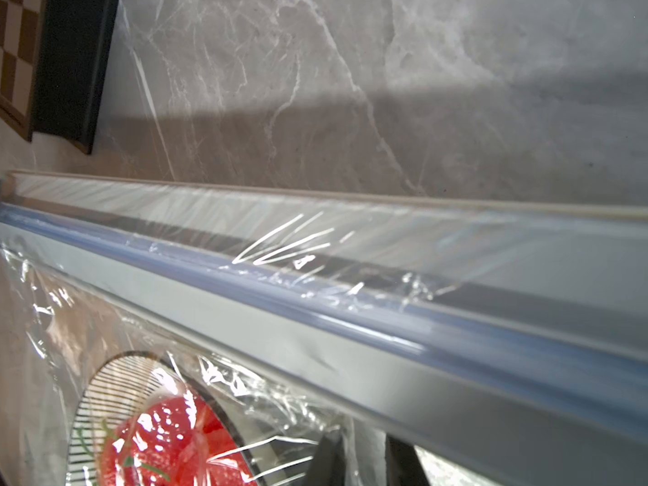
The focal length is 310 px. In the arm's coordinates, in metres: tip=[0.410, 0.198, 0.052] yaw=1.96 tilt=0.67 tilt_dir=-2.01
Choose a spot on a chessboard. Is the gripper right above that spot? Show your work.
Chessboard: at (25, 39)
Spot straight below the gripper: (411, 385)
Error right in the picture ≈ -0.304 m
Error up in the picture ≈ 0.208 m
Picture right, in the arm's axes = (cos(yaw), sin(yaw)) = (cos(1.96), sin(1.96)) = (-0.379, 0.925)
Picture up, in the arm's axes = (-sin(yaw), cos(yaw)) = (-0.925, -0.379)
Move = error right × picture right + error up × picture up = -0.304 × (-0.379, 0.925) + 0.208 × (-0.925, -0.379) = (-0.077, -0.360) m
Target = tip + move = (0.410, 0.198) + (-0.077, -0.360) = (0.333, -0.162) m
Distance to move = √((-0.077)² + (-0.360)²) = 0.368 m
Lined up (within 0.02 m)? 0.368 ≥ 0.02, so no
